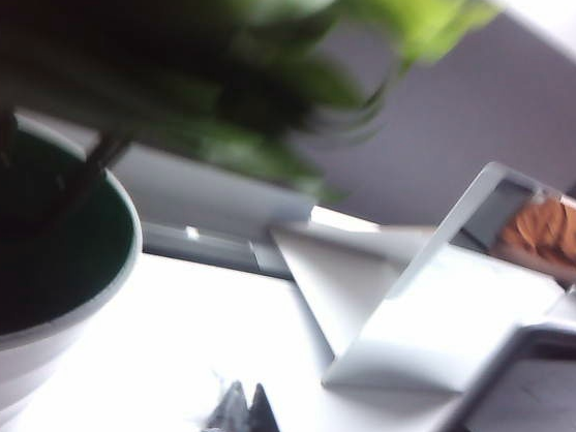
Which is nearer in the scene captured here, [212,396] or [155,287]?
[212,396]

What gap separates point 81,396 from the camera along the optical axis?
0.297 metres

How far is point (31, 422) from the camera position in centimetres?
27.0

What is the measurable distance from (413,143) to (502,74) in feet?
0.429

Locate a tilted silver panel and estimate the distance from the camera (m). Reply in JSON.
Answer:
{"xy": [437, 315], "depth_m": 0.399}

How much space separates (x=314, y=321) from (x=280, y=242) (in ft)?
0.387

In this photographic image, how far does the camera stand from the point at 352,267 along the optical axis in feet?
1.989

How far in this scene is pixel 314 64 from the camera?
0.167 meters

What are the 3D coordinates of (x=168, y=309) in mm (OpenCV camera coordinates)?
(-101, 79, 399)

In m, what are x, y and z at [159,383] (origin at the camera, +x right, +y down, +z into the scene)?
(-0.090, 0.118, 0.333)

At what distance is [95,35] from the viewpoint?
0.346 feet

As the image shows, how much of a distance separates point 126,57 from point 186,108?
0.018 metres

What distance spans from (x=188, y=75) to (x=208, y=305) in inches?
13.10

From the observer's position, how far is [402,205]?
67.6cm

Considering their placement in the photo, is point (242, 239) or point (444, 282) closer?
point (444, 282)

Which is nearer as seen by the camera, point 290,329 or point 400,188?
point 290,329

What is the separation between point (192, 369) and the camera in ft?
1.173

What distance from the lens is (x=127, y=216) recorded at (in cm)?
25.0
